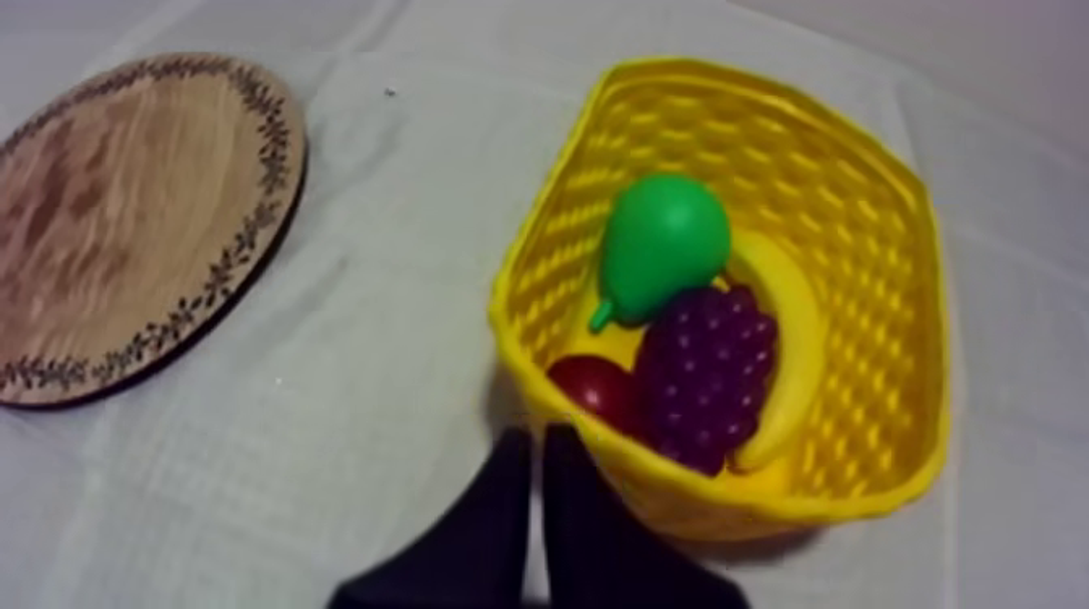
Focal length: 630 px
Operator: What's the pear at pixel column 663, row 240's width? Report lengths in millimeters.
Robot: 61
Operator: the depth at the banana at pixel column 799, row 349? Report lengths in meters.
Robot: 0.30
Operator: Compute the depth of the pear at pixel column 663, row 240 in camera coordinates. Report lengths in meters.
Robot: 0.29
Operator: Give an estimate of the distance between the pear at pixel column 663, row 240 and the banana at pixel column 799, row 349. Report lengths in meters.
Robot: 0.09
